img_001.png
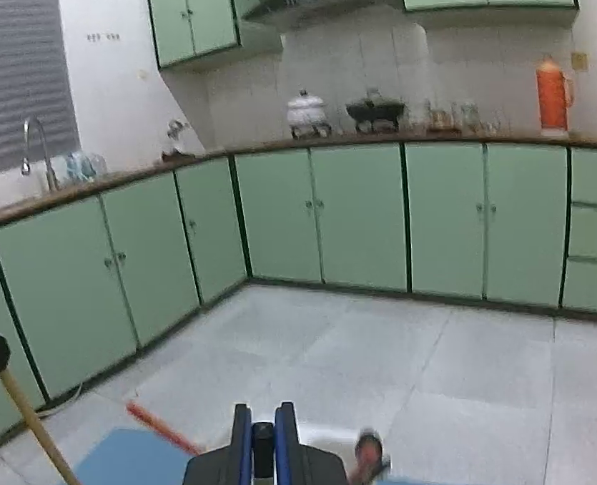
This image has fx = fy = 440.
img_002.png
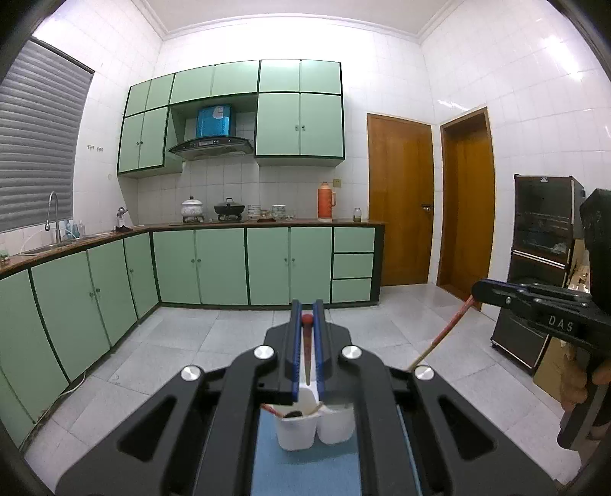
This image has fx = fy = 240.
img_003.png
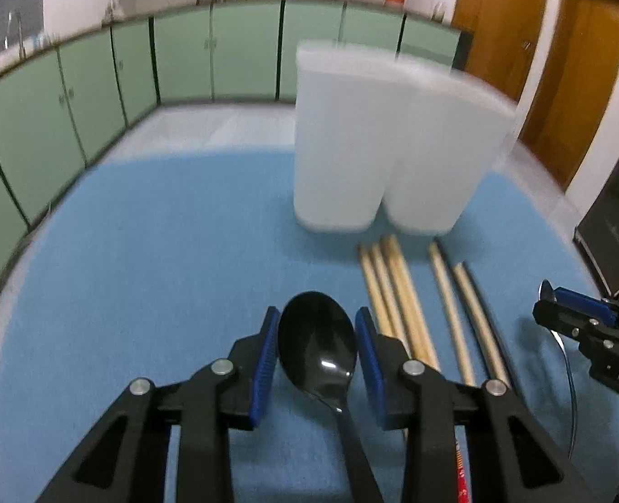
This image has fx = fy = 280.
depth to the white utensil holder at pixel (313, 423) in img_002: 1.0 feet
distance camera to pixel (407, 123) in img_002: 8.1 feet
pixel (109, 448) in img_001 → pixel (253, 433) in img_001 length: 1.8 feet
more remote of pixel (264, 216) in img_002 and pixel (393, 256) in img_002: pixel (393, 256) in img_002
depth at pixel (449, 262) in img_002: 8.6 feet
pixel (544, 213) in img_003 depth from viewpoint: 4.0 feet
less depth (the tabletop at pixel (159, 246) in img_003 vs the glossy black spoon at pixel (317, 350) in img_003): the glossy black spoon
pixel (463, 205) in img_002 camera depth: 7.7 feet
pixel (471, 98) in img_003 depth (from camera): 0.4 feet
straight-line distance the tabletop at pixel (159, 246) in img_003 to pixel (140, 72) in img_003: 6.6 feet
